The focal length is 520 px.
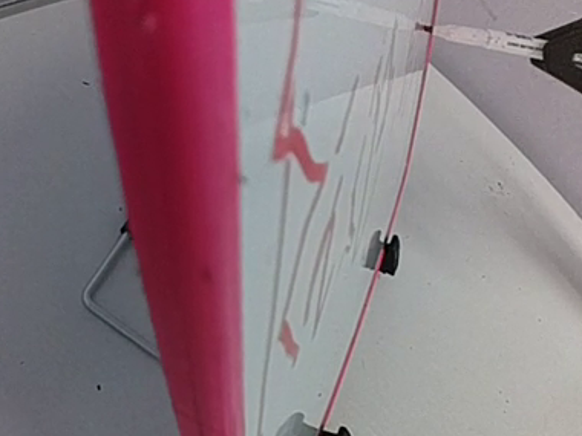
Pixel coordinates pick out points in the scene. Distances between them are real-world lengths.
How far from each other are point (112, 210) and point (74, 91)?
0.112 metres

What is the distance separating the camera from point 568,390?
0.433 metres

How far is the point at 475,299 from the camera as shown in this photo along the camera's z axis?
43.5 cm

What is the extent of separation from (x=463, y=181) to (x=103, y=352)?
418 millimetres

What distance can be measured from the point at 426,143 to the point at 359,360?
294mm

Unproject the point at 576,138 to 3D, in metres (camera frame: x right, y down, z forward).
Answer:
(0.401, -0.113, 0.652)

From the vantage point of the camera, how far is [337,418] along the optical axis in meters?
0.301

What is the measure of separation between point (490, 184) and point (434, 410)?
1.040 feet

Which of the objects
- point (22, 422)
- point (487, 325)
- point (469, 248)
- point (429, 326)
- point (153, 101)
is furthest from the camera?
point (469, 248)

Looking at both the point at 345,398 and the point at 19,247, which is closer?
the point at 19,247

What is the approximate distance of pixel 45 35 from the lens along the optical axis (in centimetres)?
37.6

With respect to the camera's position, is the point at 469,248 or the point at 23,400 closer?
the point at 23,400

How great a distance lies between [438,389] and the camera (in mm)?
353

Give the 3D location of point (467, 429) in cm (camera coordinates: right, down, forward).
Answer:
(13.2, 15.1, 34.5)

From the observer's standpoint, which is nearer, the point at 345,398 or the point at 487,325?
the point at 345,398

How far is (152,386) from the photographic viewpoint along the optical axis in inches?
10.15

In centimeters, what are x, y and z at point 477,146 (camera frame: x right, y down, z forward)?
(23.0, -8.9, 61.3)

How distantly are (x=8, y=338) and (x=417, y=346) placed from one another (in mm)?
274

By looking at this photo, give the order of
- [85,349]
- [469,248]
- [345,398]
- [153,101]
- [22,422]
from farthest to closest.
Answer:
[469,248] → [345,398] → [85,349] → [22,422] → [153,101]

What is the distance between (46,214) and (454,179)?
0.404 m

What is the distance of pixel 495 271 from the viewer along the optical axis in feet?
1.556

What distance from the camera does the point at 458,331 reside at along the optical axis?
40.0cm

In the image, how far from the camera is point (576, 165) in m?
0.669
